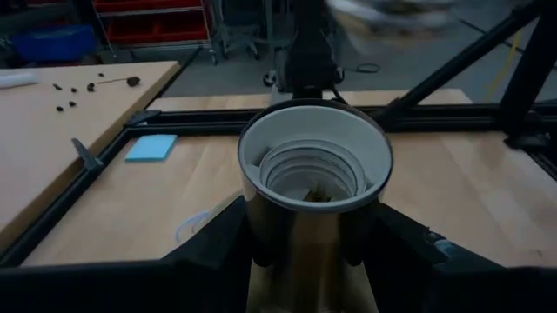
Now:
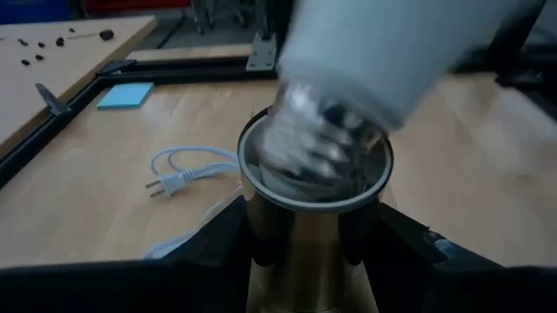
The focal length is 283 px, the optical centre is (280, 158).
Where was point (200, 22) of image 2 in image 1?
[215, 52]
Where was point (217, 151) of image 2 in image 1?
hidden
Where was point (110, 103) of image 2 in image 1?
[136, 155]
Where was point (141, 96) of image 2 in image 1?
[165, 150]
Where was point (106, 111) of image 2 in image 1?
[133, 163]
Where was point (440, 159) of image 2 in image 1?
[450, 226]
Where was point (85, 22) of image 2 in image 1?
[113, 65]
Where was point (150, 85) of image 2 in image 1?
[174, 138]
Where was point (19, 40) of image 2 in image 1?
[54, 85]
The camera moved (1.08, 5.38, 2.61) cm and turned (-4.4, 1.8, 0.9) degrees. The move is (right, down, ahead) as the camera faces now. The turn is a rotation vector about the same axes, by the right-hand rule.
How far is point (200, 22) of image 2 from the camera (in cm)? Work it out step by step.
In image 1: (215, 52)
Lens distortion: small
Without the rotation = (215, 52) rotated by (4.4, -1.8, -0.9) degrees = (201, 27)
Shift in y = 27 - 22 = 5 px, too small to triangulate
Depth by eye ≈ 313.9 cm
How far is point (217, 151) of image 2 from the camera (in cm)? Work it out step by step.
In image 1: hidden, so can't triangulate
Depth by eye ≈ 37.5 cm
